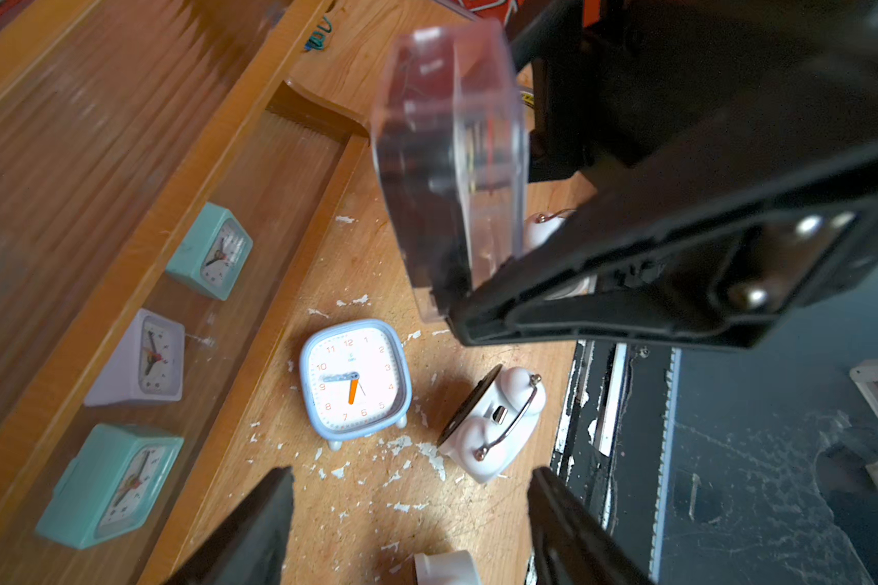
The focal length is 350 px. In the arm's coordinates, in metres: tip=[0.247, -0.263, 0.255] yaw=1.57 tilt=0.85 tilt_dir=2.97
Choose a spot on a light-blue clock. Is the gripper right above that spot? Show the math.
Light-blue clock: at (110, 484)
Going straight down, the gripper lands at: (357, 445)
Gap right in the image ≈ -0.151 m
Gap up in the image ≈ -0.016 m
Image right, in the arm's axes = (cos(yaw), sin(yaw)) = (cos(1.57), sin(1.57)) = (0.001, 1.000)
Image up, in the arm's axes = (-sin(yaw), cos(yaw)) = (-1.000, 0.001)
Move = gap right · image right + gap up · image up = -0.151 · (0.001, 1.000) + (-0.016) · (-1.000, 0.001) = (0.016, -0.151) m
Goal = tip + move = (0.247, -0.263) + (0.016, -0.151) = (0.263, -0.414) m
Distance to move = √(0.016² + (-0.151)²) = 0.152 m
Lined up (within 0.02 m)? 0.152 ≥ 0.02, so no
